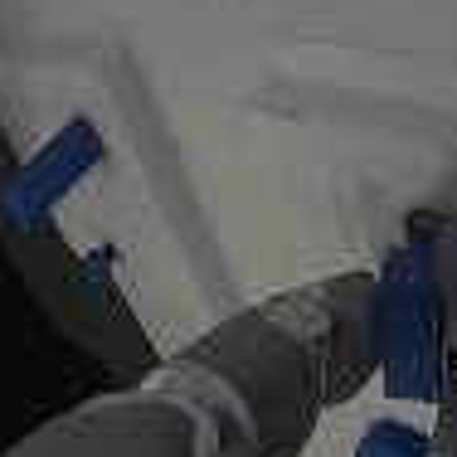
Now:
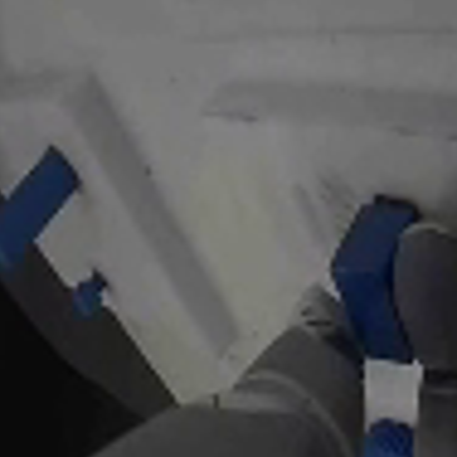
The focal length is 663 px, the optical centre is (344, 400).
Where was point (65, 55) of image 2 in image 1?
[103, 27]
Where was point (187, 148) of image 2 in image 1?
[219, 134]
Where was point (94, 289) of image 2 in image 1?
[105, 259]
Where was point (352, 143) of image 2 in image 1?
[394, 155]
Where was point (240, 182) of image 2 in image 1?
[274, 175]
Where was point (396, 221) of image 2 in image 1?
[429, 232]
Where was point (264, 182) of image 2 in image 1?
[300, 179]
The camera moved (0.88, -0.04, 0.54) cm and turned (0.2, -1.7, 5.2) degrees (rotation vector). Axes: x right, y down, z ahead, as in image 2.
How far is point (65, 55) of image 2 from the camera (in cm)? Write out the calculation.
Same point in image 1: (103, 27)
Lens distortion: too large to triangulate
Depth ≈ 19.3 cm
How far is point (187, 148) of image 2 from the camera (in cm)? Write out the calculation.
Same point in image 1: (219, 134)
Lens distortion: too large to triangulate
Depth ≈ 18.7 cm
